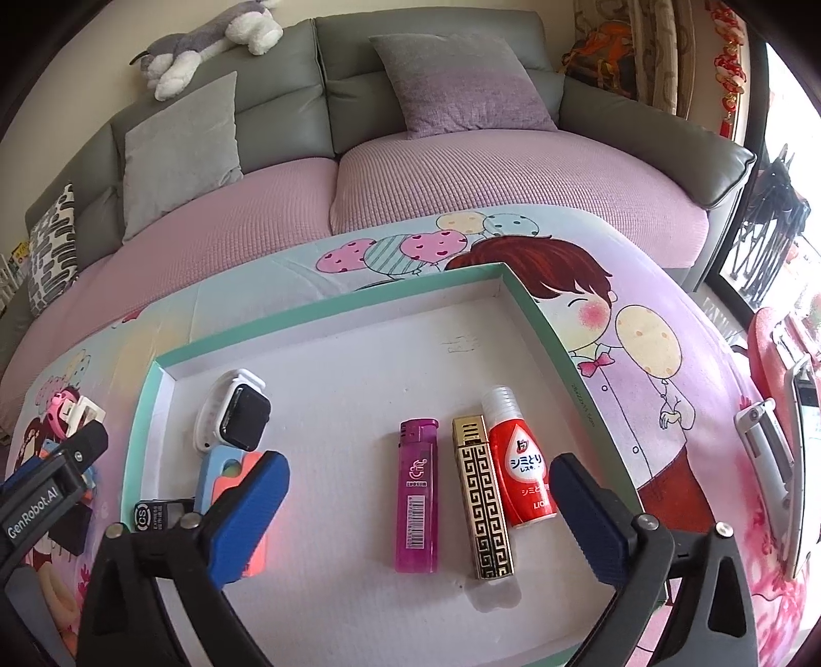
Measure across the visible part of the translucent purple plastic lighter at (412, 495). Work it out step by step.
True size ≈ 1.9 cm
Edge pixels: (397, 495), (438, 496)
Apparent size = √((438 − 397)² + (496 − 495)²) = 41 px
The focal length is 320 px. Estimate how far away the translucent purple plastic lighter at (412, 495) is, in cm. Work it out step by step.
Distance from the camera = focal length × true size ÷ apparent size = 320 × 1.9 ÷ 41 = 14.8 cm
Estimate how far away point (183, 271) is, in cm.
35.9
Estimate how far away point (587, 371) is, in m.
0.179
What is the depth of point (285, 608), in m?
0.117
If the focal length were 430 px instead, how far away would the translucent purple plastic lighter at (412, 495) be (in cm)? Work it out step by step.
Distance from the camera = focal length × true size ÷ apparent size = 430 × 1.9 ÷ 41 = 19.9 cm
